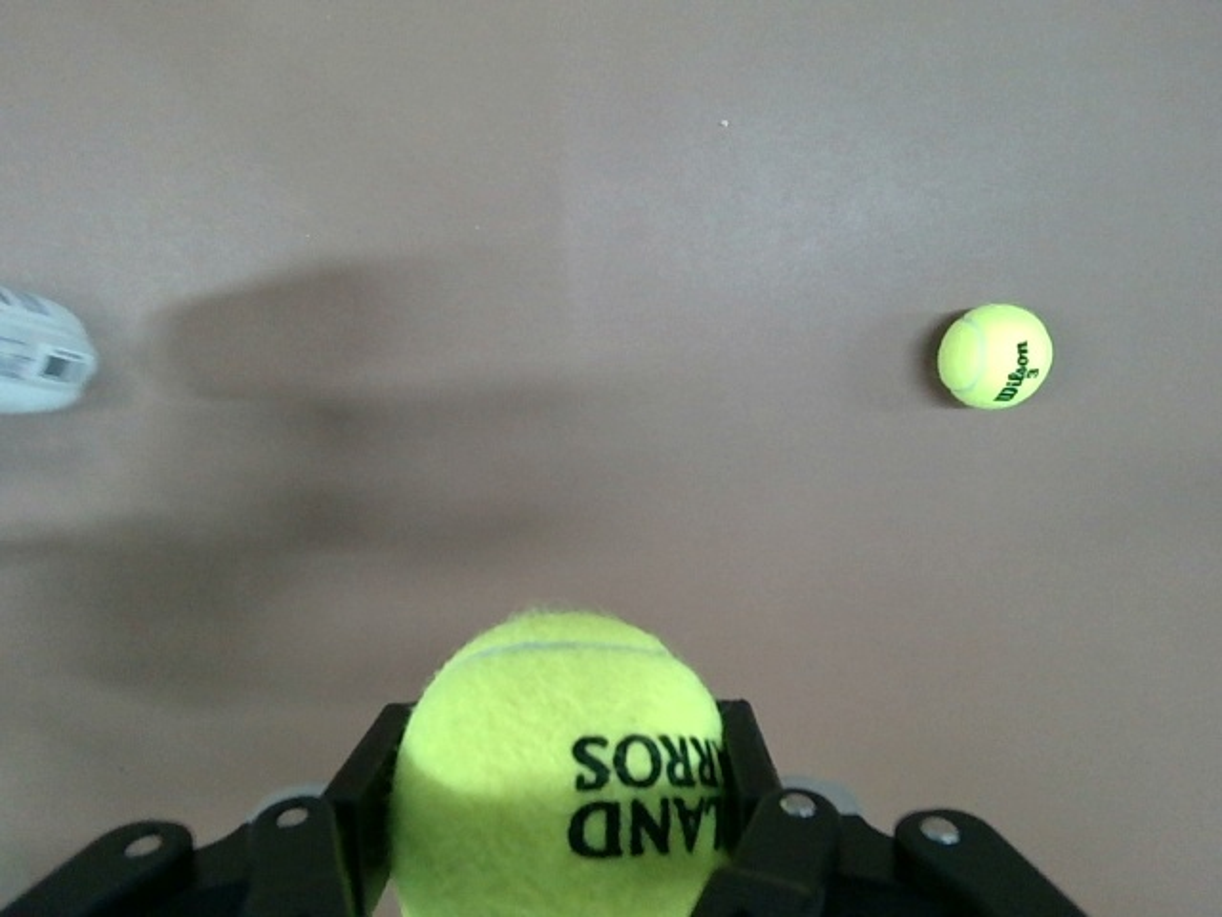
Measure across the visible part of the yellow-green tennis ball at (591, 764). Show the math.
Real size ≈ 5.5 cm
Edges: (398, 764), (722, 764)
Apparent size = 722 − 398 = 324 px
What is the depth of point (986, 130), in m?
0.48
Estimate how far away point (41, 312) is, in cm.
49.7
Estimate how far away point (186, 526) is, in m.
0.57
